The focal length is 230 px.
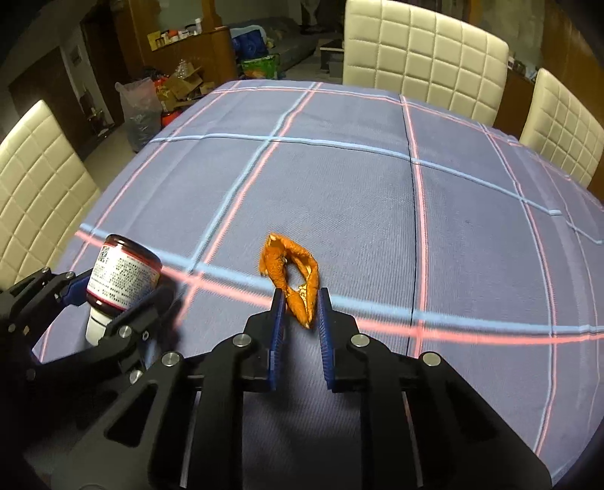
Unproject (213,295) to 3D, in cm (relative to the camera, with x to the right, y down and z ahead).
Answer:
(-5.8, 3.5, 14.2)

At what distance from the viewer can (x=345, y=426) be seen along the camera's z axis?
0.096m

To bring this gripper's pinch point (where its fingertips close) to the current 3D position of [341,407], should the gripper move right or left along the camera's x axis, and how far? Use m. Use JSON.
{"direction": "right", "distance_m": 0.021}

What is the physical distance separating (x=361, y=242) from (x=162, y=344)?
0.507ft

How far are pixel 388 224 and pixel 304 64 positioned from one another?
149.76 inches

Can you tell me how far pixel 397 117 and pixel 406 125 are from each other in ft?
0.074

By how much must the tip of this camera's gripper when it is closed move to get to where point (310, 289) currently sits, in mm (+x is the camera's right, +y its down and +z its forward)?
(4, -10, 2)

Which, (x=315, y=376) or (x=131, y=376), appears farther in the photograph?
(x=315, y=376)

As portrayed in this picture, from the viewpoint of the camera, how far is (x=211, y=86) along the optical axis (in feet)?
5.481

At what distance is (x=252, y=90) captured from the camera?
1.102 feet

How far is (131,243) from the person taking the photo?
0.109 m

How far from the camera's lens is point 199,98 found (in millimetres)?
1655

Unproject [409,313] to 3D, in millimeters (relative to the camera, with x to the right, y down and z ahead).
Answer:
(68, 45, 131)

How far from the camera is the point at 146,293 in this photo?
115 millimetres

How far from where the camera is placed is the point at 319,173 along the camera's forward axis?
202 mm

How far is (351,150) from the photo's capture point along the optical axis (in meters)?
0.221

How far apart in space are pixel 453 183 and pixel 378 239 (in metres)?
0.119

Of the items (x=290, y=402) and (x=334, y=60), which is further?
(x=334, y=60)

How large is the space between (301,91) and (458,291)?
349 mm

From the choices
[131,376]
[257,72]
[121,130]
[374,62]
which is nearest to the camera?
[131,376]

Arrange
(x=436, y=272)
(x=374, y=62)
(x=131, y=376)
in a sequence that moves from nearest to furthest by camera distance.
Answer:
(x=131, y=376), (x=436, y=272), (x=374, y=62)

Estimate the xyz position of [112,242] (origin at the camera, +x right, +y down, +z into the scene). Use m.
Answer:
(-0.112, 0.000, 0.105)

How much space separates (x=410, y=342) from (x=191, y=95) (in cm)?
234.5

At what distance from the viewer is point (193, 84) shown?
157.5 cm

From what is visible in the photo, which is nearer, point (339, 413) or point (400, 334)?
point (339, 413)

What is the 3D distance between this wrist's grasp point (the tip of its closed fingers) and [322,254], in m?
0.041

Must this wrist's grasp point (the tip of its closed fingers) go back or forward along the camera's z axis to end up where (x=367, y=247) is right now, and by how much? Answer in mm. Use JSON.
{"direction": "forward", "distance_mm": 29}
